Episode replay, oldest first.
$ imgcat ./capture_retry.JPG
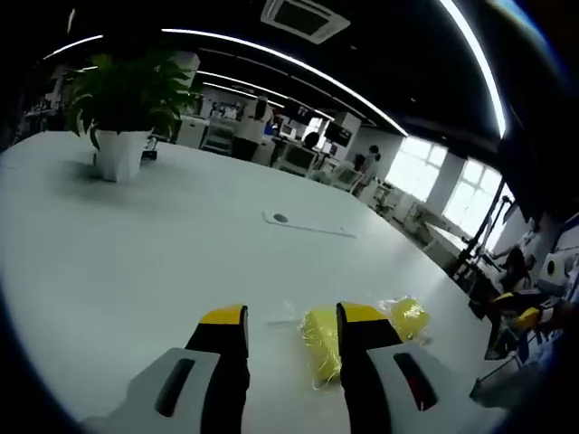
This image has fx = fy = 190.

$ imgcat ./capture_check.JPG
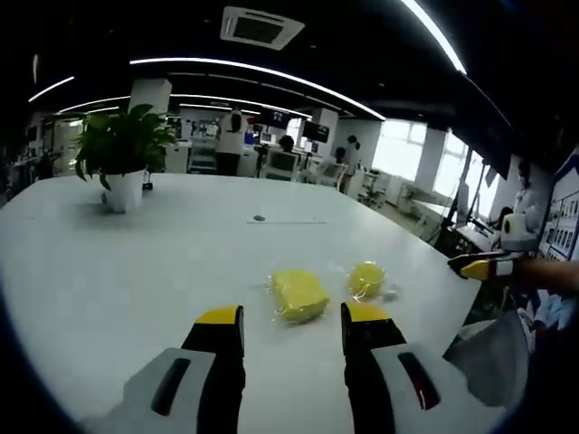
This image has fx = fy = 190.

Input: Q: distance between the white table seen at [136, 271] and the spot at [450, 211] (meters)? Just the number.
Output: 1.304
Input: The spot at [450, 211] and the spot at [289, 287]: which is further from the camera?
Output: spot at [450, 211]
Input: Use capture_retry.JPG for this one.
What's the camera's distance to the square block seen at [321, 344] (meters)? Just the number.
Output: 0.169
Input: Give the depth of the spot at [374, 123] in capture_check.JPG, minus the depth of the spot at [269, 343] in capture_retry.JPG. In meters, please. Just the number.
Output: 5.174
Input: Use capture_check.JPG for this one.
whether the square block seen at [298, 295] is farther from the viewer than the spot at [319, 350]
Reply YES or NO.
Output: YES
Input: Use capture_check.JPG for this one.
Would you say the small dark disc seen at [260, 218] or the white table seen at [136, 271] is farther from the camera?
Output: small dark disc
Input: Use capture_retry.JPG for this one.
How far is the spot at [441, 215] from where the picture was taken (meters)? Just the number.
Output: 3.760
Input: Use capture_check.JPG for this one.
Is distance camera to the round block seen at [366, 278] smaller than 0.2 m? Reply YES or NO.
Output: NO
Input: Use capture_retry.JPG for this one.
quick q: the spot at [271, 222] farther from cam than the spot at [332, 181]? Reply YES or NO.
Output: NO
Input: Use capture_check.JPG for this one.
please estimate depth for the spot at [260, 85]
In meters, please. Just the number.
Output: 4.797
